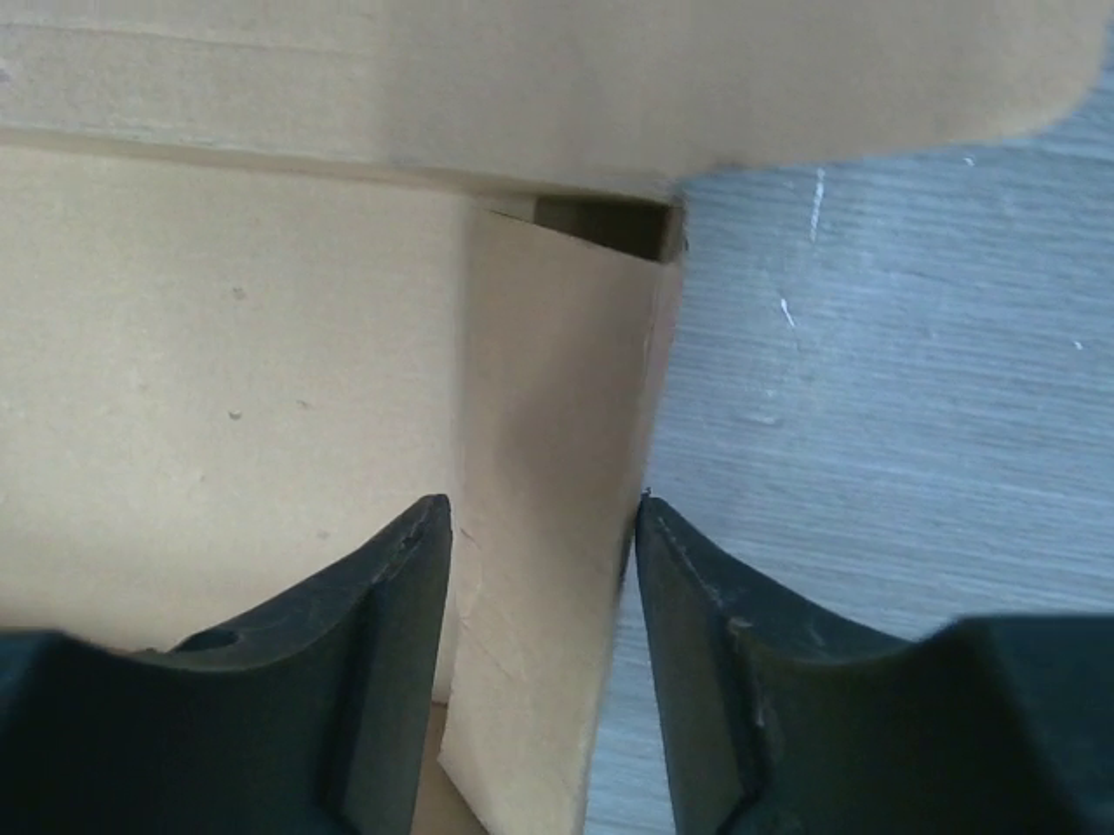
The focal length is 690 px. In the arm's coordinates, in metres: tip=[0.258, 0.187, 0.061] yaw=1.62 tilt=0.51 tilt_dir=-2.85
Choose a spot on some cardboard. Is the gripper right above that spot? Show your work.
Cardboard: at (620, 96)
Going straight down, the gripper lands at: (546, 478)
Error right in the picture ≈ 0.013 m
Error up in the picture ≈ 0.083 m
Picture right, in the arm's axes = (cos(yaw), sin(yaw)) = (cos(1.62), sin(1.62)) = (-0.049, 0.999)
Picture up, in the arm's axes = (-sin(yaw), cos(yaw)) = (-0.999, -0.049)
Move = error right · picture right + error up · picture up = 0.013 · (-0.049, 0.999) + 0.083 · (-0.999, -0.049) = (-0.084, 0.009) m
Goal = tip + move = (0.258, 0.187) + (-0.084, 0.009) = (0.174, 0.196) m
Distance to move = √((-0.084)² + 0.009²) = 0.084 m
Lined up (within 0.02 m)? 0.084 ≥ 0.02, so no
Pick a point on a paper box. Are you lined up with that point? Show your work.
Paper box: at (268, 343)
Going straight down, the gripper lands at: (546, 478)
Error right in the picture ≈ -0.085 m
Error up in the picture ≈ 0.021 m
Picture right, in the arm's axes = (cos(yaw), sin(yaw)) = (cos(1.62), sin(1.62)) = (-0.049, 0.999)
Picture up, in the arm's axes = (-sin(yaw), cos(yaw)) = (-0.999, -0.049)
Move = error right · picture right + error up · picture up = -0.085 · (-0.049, 0.999) + 0.021 · (-0.999, -0.049) = (-0.017, -0.086) m
Goal = tip + move = (0.258, 0.187) + (-0.017, -0.086) = (0.241, 0.101) m
Distance to move = √((-0.017)² + (-0.086)²) = 0.088 m
Lined up (within 0.02 m)? 0.088 ≥ 0.02, so no
